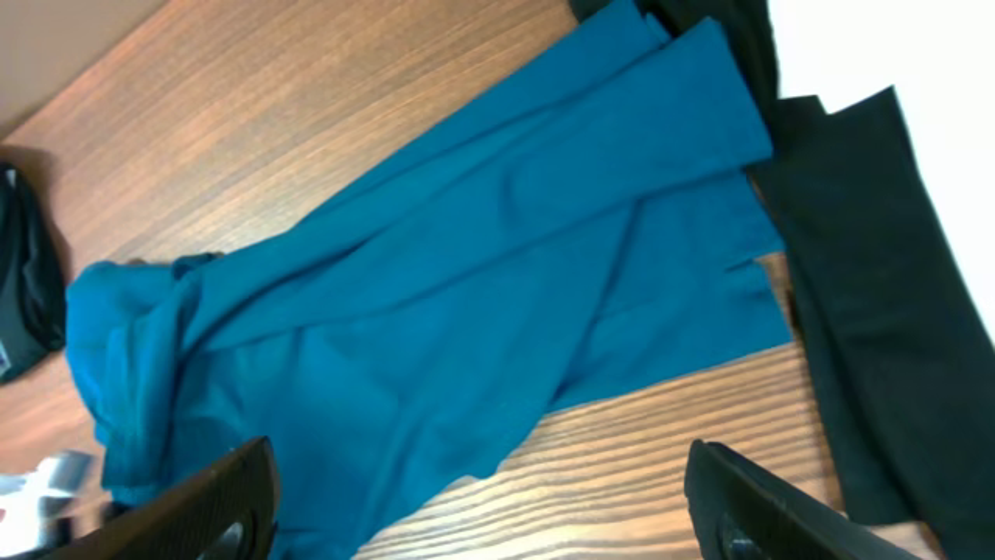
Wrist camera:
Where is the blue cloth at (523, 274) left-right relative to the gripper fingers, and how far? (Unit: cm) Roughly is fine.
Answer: right by 2 cm
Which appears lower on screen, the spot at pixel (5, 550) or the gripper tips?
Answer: the spot at pixel (5, 550)
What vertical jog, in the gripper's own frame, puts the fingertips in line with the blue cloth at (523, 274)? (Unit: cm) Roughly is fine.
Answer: down by 8 cm
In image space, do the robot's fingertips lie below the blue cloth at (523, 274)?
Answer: yes
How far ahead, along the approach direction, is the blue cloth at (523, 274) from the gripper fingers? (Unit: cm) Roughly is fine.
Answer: 27 cm
